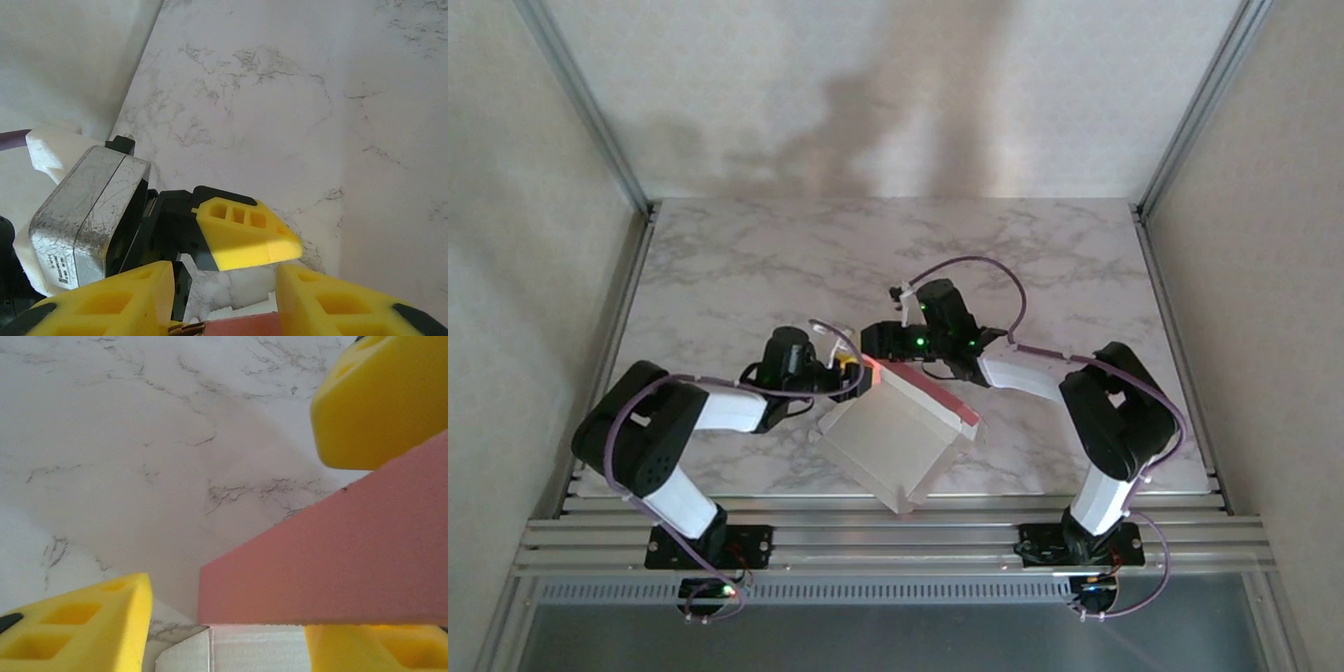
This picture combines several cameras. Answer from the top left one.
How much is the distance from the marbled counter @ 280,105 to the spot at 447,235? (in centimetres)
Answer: Roughly 15.2 cm.
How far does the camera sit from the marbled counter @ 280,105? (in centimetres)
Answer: Roughly 24.4 cm.
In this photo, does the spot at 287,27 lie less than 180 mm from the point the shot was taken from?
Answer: No.
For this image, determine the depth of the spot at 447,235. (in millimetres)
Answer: Roughly 141 mm.
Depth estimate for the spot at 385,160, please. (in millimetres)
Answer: Roughly 171 mm.
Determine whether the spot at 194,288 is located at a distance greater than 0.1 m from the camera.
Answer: Yes.
